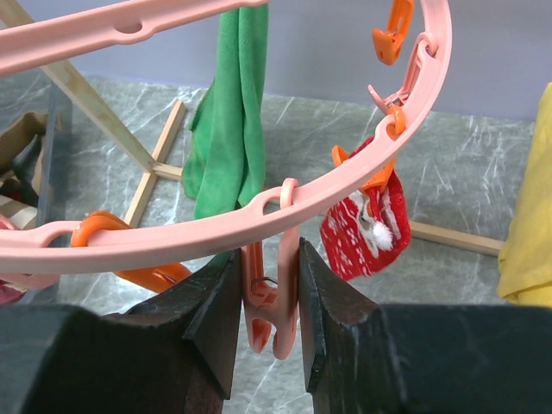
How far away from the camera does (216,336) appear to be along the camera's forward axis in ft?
0.278

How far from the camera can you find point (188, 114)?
61.4 centimetres

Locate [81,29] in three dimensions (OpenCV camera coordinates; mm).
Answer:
(-82, -72, 137)

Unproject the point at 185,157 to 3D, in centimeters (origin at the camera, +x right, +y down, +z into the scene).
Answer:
(-16.7, -8.2, 58.1)

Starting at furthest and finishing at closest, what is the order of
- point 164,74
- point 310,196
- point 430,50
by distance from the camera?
point 164,74
point 430,50
point 310,196

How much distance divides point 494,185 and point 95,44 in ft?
1.872

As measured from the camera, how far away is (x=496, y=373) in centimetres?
2.9

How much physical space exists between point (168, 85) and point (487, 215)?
1.959ft

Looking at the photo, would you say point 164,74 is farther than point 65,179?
Yes

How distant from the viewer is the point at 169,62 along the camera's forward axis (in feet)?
1.968

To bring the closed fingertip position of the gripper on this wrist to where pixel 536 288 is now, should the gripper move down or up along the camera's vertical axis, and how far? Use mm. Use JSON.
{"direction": "down", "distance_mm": 45}

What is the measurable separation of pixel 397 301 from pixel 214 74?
0.485m

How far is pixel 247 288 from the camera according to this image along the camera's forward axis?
0.136m

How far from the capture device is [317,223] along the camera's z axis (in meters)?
0.526

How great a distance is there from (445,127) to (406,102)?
19.42 inches

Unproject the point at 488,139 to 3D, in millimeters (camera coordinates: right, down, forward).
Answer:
(345, -110, 561)

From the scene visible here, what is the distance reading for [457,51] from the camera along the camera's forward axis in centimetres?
48.3

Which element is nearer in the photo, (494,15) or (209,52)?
(494,15)

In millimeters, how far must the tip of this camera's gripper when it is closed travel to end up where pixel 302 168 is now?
421

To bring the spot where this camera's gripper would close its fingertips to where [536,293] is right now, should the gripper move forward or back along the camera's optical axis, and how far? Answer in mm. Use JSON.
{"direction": "forward", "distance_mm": 105}

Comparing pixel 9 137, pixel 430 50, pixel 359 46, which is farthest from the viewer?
pixel 9 137

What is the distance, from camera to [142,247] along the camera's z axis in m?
0.095

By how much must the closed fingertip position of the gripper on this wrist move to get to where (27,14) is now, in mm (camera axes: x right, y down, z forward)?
(-222, -188, 149)

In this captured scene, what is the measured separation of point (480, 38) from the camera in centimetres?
45.8

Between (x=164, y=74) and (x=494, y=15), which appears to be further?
(x=164, y=74)

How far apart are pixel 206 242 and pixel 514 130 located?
0.635m
